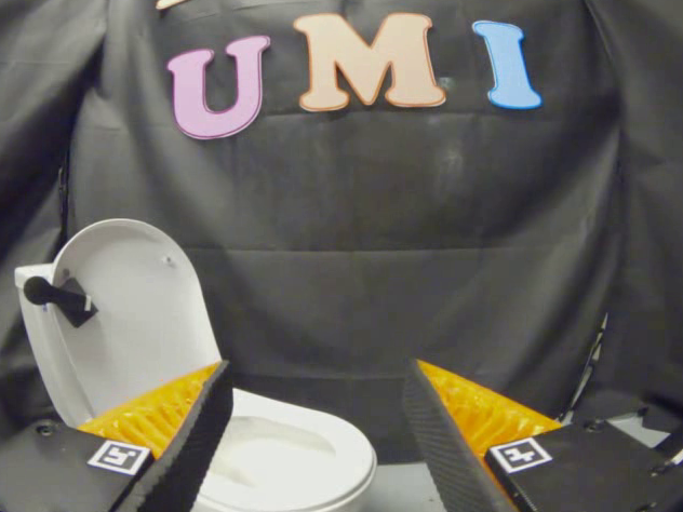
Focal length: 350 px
> Estimate the camera's range to point [249, 366]. Measure in inches.
35.3 inches
> Estimate the real-world distance between point [284, 211] and point [340, 443]. Measure in inches.
23.1 inches
> I want to know how far point [571, 342] is from the camera. Measure in inches.
32.2 inches
